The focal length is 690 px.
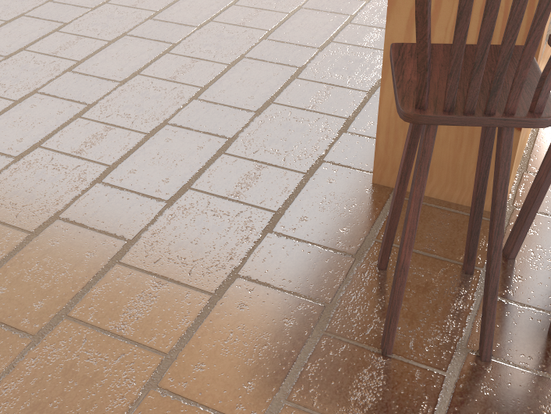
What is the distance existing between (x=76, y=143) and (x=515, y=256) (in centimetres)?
199

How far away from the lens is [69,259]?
257 cm

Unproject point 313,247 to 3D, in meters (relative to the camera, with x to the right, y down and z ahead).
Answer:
(0.14, 0.15, 2.61)

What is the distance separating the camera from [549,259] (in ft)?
8.34

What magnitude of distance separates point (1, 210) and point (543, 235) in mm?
2148

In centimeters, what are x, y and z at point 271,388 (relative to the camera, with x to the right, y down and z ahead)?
(-1, 55, 209)

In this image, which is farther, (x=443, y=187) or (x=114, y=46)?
(x=114, y=46)

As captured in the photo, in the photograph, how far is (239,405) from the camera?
2.04m

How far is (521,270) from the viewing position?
98.3 inches

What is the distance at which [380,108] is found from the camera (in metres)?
2.73

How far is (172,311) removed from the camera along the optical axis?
235cm

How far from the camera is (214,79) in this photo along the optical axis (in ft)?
12.2

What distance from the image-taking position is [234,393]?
208 cm

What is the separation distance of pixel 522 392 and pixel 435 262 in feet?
1.96

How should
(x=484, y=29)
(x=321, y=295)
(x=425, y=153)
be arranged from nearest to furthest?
1. (x=484, y=29)
2. (x=425, y=153)
3. (x=321, y=295)

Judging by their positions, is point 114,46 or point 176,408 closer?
point 176,408

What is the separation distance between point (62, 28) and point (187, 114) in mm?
1443

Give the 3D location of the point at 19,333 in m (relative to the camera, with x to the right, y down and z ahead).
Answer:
(-0.85, 0.42, 2.28)

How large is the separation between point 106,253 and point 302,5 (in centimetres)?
261

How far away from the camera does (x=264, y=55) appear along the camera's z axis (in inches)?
156

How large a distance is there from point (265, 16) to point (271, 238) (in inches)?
87.5

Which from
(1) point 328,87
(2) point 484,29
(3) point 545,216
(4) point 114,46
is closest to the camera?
(2) point 484,29

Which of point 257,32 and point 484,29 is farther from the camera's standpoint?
point 257,32
